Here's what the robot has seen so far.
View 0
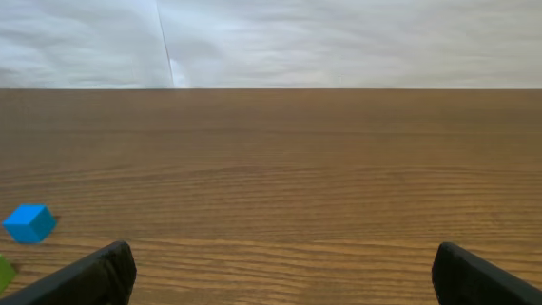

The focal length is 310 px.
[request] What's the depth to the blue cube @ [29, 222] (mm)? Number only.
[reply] 301
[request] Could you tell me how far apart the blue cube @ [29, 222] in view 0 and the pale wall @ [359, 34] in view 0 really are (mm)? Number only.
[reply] 534
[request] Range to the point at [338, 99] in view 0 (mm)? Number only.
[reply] 567
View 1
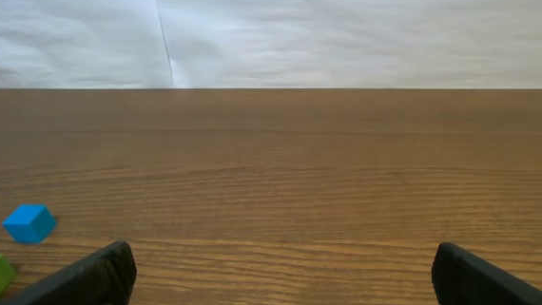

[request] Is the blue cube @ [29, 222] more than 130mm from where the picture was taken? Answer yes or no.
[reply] yes
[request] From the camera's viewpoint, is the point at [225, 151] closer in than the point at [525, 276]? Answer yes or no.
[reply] no
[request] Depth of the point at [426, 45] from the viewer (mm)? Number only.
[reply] 547
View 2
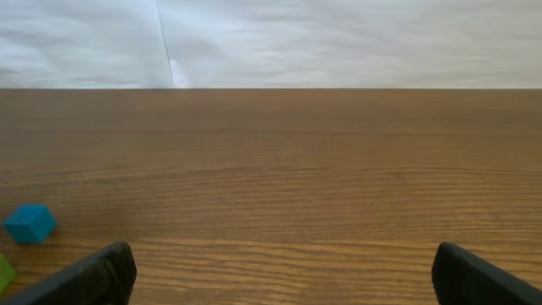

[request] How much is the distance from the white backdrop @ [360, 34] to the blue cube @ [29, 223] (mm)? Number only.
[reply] 536
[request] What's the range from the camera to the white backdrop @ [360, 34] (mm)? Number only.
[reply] 546
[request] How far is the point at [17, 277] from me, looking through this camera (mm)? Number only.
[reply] 278
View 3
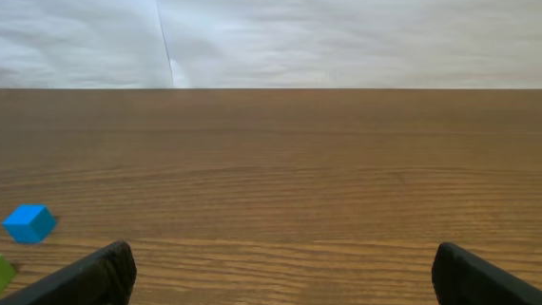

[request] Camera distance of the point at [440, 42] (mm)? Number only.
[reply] 543
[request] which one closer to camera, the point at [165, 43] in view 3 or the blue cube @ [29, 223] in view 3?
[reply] blue cube @ [29, 223] in view 3
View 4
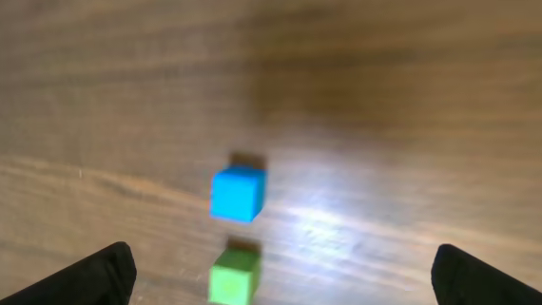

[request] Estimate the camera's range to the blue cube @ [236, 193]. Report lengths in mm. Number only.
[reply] 185
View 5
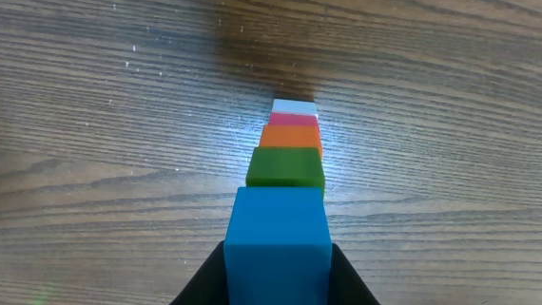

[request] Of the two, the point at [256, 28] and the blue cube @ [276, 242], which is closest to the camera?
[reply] blue cube @ [276, 242]
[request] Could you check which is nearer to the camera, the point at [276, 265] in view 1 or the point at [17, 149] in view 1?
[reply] point at [276, 265] in view 1
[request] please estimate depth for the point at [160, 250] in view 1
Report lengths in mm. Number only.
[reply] 299
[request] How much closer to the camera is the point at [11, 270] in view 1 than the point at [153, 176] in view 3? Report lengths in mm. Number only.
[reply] 121
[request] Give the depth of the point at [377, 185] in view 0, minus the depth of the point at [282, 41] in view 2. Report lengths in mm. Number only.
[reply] -196
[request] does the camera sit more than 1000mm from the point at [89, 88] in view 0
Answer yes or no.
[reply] no
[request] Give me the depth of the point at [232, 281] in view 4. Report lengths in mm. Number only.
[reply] 192
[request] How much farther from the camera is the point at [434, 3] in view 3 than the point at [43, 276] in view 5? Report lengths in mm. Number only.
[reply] 247
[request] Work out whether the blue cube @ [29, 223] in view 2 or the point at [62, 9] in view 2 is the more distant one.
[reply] point at [62, 9] in view 2
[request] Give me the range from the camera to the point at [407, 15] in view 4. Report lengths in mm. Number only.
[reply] 176
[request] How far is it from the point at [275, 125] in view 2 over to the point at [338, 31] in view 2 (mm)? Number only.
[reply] 209
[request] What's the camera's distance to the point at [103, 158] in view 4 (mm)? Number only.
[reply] 234
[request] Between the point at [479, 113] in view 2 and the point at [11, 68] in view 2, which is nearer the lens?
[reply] point at [479, 113] in view 2
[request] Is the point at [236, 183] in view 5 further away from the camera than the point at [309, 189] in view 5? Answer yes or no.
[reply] yes
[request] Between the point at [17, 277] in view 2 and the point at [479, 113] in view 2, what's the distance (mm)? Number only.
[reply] 641
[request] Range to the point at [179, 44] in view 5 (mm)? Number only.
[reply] 186
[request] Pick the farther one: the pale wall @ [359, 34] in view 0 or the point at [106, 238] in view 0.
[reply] pale wall @ [359, 34] in view 0
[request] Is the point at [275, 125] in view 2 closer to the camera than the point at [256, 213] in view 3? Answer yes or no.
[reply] no
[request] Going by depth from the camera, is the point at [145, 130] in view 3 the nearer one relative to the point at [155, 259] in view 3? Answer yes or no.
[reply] no
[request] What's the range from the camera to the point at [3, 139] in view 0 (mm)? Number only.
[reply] 485
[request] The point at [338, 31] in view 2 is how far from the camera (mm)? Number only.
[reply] 546
